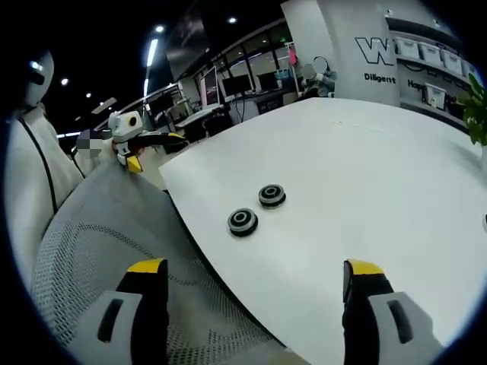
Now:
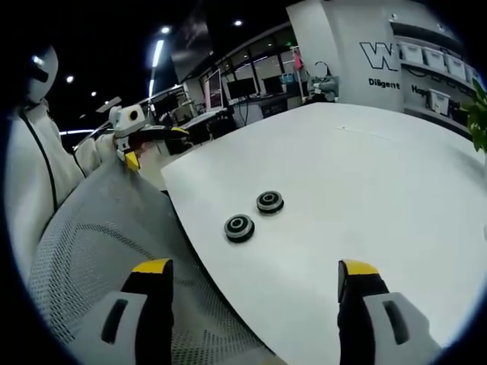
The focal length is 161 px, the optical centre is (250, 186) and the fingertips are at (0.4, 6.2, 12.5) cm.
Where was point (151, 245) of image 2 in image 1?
[152, 244]
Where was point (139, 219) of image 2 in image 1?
[140, 218]
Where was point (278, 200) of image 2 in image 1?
[280, 193]
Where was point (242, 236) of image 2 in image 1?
[245, 230]
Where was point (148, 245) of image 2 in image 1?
[148, 245]
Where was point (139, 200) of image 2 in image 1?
[139, 200]
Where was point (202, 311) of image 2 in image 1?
[208, 307]
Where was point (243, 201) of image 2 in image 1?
[244, 197]
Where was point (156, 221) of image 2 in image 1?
[157, 220]
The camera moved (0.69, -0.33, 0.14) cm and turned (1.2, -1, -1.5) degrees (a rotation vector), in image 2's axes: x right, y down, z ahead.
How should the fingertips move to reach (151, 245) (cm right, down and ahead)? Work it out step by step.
In image 1: (152, 244)
Lens distortion: too large to triangulate
Depth by eye: about 19.5 cm
Right of the camera: about -14.7 cm
Down from the camera: about 8.7 cm
From the fingertips = (right, down, depth) - fingertips = (-14.7, 8.7, 19.5) - (0.4, 6.2, 12.5) = (-15.1, 2.5, 7.0) cm
Is that point where the fingertips would close? no
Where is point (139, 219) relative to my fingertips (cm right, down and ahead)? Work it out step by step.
In image 1: (140, 218)
Lens distortion: too large to triangulate
Depth by eye: about 21.8 cm
Right of the camera: about -18.5 cm
Down from the camera: about 5.5 cm
From the fingertips = (right, down, depth) - fingertips = (-18.5, 5.5, 21.8) - (0.4, 6.2, 12.5) = (-18.9, -0.7, 9.3) cm
Is that point where the fingertips would close? no
